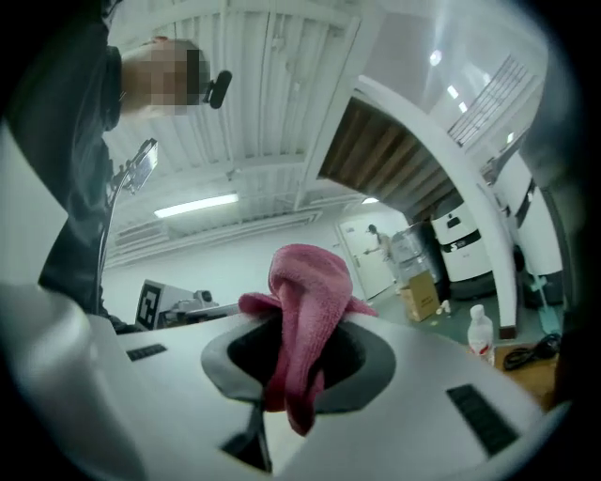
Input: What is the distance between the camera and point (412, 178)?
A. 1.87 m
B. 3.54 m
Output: A.
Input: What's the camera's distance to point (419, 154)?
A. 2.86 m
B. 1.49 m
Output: B.
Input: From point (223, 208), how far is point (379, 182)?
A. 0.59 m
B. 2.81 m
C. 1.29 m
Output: B.
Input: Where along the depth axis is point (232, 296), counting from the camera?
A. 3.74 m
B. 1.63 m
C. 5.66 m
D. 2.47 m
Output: D.
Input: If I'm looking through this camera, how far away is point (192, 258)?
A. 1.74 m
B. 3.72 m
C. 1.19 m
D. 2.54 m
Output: D.
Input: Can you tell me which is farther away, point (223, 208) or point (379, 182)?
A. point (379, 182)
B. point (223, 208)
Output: B.
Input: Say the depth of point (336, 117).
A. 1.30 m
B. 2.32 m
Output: A.
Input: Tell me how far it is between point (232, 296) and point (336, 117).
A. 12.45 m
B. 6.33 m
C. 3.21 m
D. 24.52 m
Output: C.
